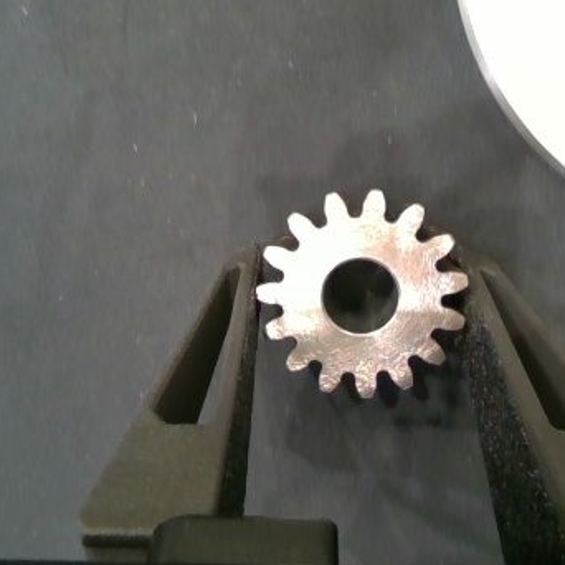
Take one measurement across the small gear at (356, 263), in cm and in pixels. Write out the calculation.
Physical span ≈ 3.9 cm
Edge pixels: (339, 196), (383, 371)
Span in pixels = sqrt((383 - 339)^2 + (371 - 196)^2) = 180 px
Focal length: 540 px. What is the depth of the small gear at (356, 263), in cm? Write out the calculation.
Distance = focal length * physical span / span in pixels = 540 * 3.9 / 180 = 11.7 cm
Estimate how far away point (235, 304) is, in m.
0.105
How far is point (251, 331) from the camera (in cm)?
10.5
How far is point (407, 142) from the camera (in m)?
0.125
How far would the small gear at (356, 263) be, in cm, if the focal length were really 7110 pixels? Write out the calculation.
Distance = focal length * physical span / span in pixels = 7110 * 3.9 / 180 = 154.1 cm
